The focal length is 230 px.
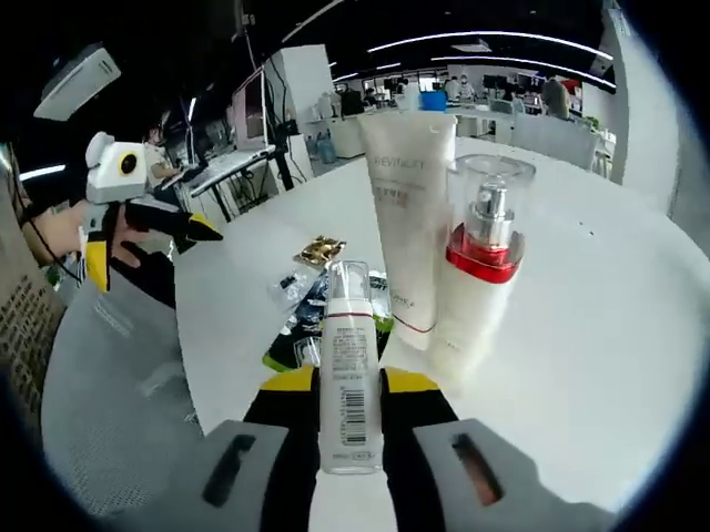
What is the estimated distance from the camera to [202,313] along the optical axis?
298mm

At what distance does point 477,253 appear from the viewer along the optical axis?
0.097 meters

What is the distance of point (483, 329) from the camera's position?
4.59 inches

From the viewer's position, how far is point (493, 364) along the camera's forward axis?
0.167 meters

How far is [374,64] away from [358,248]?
5.712 metres

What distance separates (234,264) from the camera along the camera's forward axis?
0.384 metres

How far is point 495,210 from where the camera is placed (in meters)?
0.084

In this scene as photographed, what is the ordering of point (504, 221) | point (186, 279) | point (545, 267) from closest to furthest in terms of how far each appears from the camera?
point (504, 221), point (545, 267), point (186, 279)

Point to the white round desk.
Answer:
(577,333)

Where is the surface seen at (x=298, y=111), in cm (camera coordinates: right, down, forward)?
(-99.6, -281.6, 352.4)

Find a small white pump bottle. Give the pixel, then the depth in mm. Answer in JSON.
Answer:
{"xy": [351, 377], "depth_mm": 96}

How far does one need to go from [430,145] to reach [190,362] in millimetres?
336

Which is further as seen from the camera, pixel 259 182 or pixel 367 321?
pixel 259 182

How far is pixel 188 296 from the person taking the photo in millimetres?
339

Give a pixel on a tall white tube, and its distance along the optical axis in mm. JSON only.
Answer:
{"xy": [405, 221], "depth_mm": 129}

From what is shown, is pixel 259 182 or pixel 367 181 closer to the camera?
pixel 367 181

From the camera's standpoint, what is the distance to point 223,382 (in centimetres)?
20.3

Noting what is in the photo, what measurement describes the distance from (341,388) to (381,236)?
0.098 metres

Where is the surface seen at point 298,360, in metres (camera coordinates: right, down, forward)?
(-0.048, 0.084, 0.190)

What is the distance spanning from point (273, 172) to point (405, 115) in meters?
2.077
